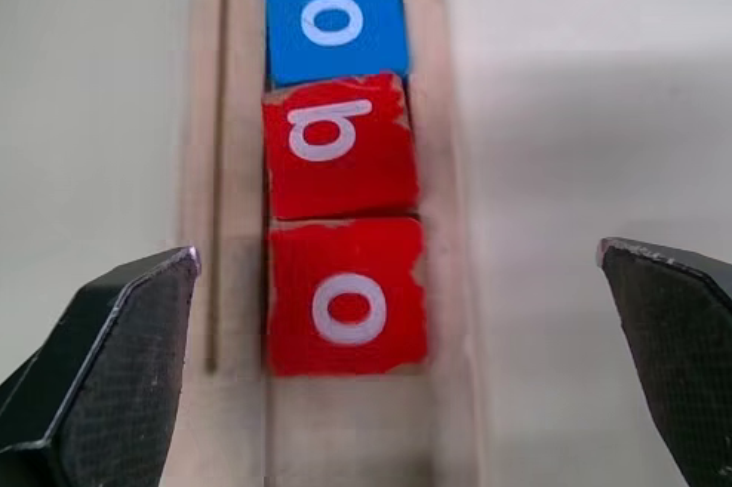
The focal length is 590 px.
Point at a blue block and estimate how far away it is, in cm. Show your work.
Position in the image: (334, 12)
Edge pixels: (268, 26), (403, 16)
Span in pixels = sqrt((403 - 268)**2 + (26 - 16)**2) = 135 px
True span ~ 3.1 cm
Distance from the camera = focal length * true span / span in pixels = 590 * 3.1 / 135 = 13.5 cm
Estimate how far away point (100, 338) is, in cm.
6.6
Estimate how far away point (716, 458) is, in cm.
7.1
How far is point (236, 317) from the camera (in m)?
0.119
